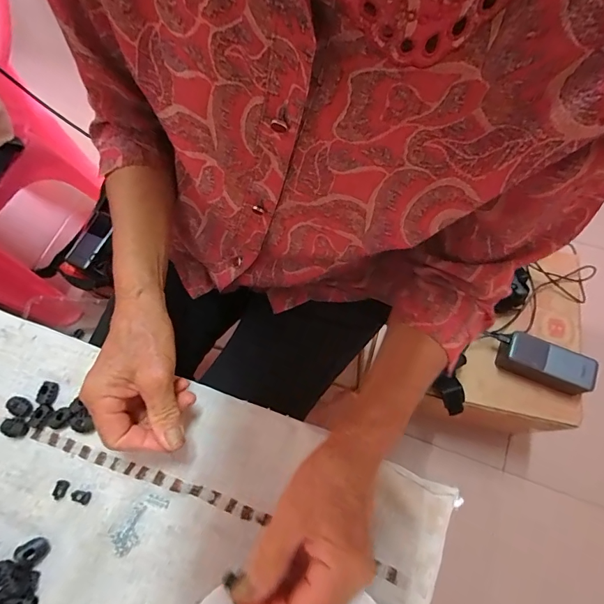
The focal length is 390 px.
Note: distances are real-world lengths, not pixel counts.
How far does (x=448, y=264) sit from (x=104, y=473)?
364 millimetres

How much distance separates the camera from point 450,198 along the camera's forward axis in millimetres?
257

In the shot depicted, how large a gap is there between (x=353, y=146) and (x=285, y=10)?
0.092 m

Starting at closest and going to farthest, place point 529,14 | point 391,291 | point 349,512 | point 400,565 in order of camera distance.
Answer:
point 529,14 < point 349,512 < point 400,565 < point 391,291

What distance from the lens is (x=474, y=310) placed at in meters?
0.351

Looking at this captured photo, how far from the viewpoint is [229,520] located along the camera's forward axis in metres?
0.338

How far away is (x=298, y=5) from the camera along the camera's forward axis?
190 millimetres

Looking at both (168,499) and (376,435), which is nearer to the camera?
(376,435)

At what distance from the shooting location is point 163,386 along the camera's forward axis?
30.7 centimetres

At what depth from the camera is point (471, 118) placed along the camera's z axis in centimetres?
22.8

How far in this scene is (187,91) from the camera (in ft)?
0.891

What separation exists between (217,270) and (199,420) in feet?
0.503

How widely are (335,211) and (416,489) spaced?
254 millimetres

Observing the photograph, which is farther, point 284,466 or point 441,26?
point 284,466

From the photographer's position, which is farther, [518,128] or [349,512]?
[349,512]

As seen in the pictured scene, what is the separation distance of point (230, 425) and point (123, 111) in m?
0.301

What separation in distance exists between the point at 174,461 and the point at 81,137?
793mm

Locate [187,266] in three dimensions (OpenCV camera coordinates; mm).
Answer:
(-139, -44, 478)

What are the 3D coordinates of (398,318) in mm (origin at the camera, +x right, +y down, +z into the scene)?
(91, 15, 367)

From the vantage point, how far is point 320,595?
0.230 metres

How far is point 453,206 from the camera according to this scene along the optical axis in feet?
0.849

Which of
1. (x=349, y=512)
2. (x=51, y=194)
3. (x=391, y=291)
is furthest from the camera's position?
(x=51, y=194)

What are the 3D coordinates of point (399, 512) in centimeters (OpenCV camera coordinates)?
(8.6, 18.5, 34.2)
